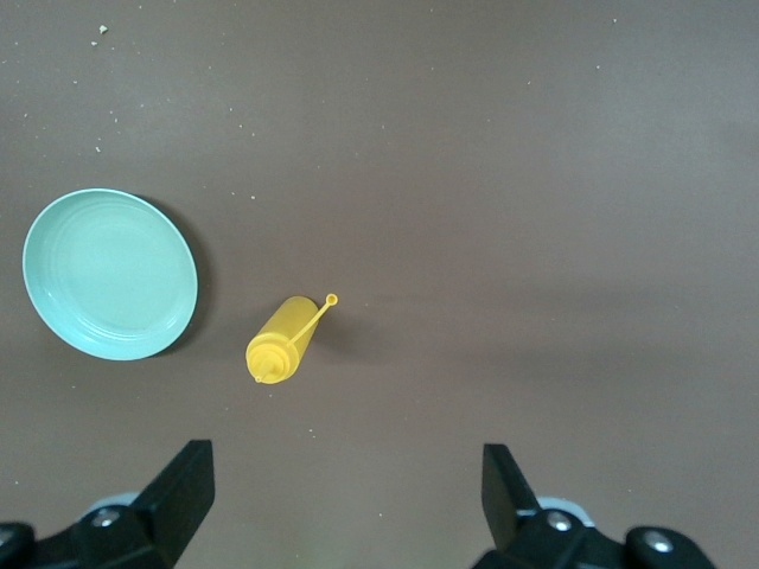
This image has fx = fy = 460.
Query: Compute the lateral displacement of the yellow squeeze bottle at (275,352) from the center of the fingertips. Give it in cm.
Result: Estimate: 7.9 cm to the left.
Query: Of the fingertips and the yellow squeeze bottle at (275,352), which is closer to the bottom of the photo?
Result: The fingertips are nearer the bottom of the photo than the yellow squeeze bottle at (275,352).
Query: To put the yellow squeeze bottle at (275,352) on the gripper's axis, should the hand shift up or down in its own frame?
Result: Move the gripper down.
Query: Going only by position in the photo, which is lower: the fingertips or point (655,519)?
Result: Point (655,519) is lower in the photo.
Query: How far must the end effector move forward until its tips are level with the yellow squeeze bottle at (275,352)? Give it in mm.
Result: That'd be 231 mm.
